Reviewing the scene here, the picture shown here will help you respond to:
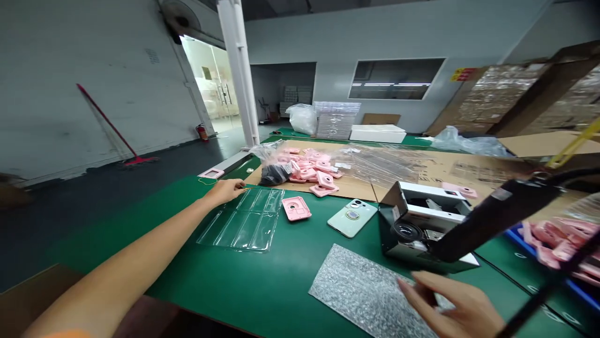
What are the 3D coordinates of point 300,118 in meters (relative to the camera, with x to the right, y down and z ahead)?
(0.057, -0.652, 1.347)

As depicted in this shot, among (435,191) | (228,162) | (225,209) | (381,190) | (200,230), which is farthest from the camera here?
(228,162)

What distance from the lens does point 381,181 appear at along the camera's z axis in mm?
583

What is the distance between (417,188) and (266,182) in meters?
0.459

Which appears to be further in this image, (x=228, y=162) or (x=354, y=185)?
(x=228, y=162)

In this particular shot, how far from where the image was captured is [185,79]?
2.600 m

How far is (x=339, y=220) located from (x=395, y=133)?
3.755ft

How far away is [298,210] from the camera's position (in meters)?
0.438

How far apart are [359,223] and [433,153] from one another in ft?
3.219

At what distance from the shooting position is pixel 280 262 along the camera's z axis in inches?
12.52

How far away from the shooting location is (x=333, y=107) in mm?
1056

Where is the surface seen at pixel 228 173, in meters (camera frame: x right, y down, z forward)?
(-0.324, 0.010, 0.710)

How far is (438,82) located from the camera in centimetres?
374.2

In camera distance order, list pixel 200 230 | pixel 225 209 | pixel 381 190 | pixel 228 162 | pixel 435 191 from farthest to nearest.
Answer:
1. pixel 228 162
2. pixel 381 190
3. pixel 225 209
4. pixel 200 230
5. pixel 435 191

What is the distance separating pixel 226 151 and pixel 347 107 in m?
4.066

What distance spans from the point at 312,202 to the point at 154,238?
39.9 centimetres

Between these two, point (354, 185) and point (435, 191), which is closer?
point (435, 191)

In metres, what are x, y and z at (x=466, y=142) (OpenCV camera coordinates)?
(1.189, -0.270, 1.003)

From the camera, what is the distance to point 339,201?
51.8 cm

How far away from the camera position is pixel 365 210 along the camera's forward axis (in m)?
0.449

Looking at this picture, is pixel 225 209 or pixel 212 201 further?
pixel 225 209

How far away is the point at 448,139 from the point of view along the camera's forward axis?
1.061m

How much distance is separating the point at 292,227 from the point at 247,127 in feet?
2.502
